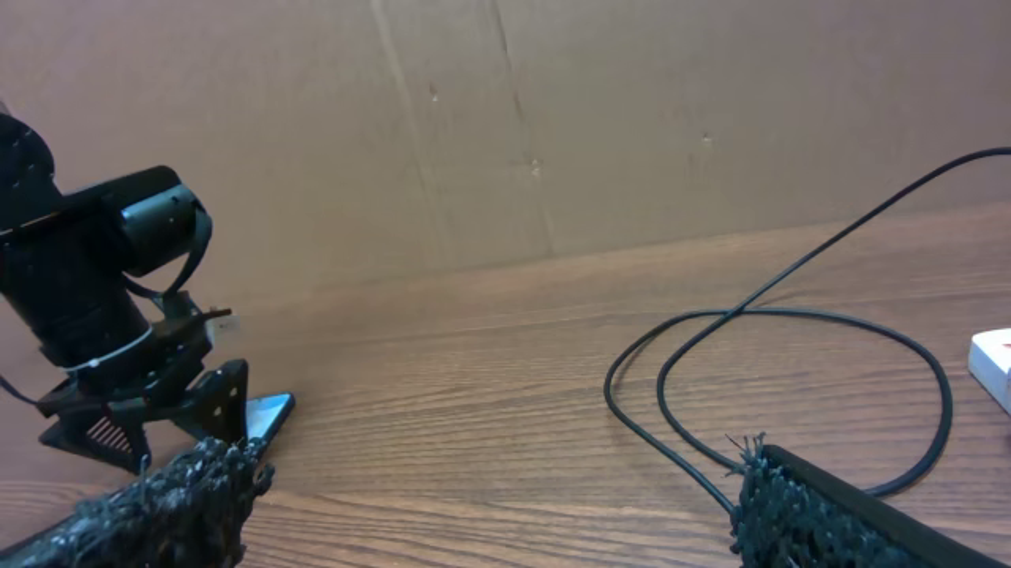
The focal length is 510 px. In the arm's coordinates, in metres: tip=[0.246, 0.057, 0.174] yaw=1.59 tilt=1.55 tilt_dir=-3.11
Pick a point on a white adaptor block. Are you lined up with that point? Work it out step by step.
White adaptor block: pixel (991, 341)
Spot straight below the gripper: below the image
Offset right in the image ≈ 0.253 m
Offset up in the image ≈ 0.184 m
Image right, in the arm's axes = (cos(yaw), sin(yaw)) = (cos(1.59), sin(1.59)) = (-0.019, 1.000)
Image up, in the arm's axes = (-sin(yaw), cos(yaw)) = (-1.000, -0.019)
Move = offset right · image right + offset up · image up = 0.253 · (-0.019, 1.000) + 0.184 · (-1.000, -0.019) = (-0.189, 0.250) m
Goal = tip + move = (0.246, 0.057) + (-0.189, 0.250) = (0.057, 0.307) m
Distance to move = √((-0.189)² + 0.250²) = 0.313 m
Lined up (within 0.02 m)? 0.313 ≥ 0.02, so no
